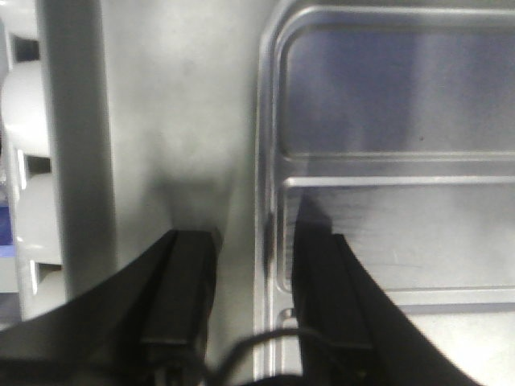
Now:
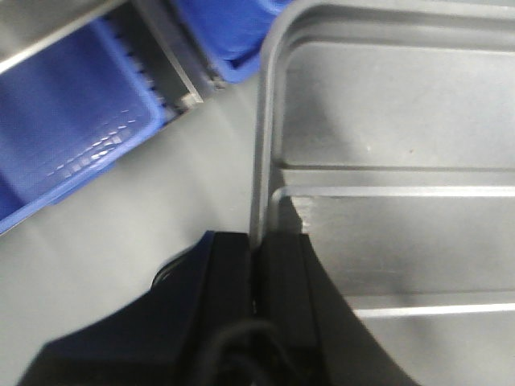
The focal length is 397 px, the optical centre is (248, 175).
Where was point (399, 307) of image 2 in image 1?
[425, 316]
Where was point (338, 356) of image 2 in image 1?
on the gripper
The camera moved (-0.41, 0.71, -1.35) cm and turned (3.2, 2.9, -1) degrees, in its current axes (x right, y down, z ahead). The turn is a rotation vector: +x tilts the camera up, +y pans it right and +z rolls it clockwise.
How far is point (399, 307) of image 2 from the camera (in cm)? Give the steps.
Match in image 1: (425, 316)
Lens distortion: small
With the camera's turn undone = (425, 316) rotated by (-3.2, -2.9, 1) degrees = (402, 341)
Parallax in y = 341 - 307 = 34 px
Pixels from centre = 341 - 175 = 166 px
Depth = (focal length · move down - pixels from centre · move ahead) / parallax = (397 · 0.71 - 166 · (-1.35)) / 34 = (281.87 - (-224.1)) / 34 = 505.97 / 34 = 14.9 cm
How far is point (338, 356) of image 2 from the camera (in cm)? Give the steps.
Match in image 1: it moves with the camera, so can't triangulate
Depth by eye ≈ 6.5 cm
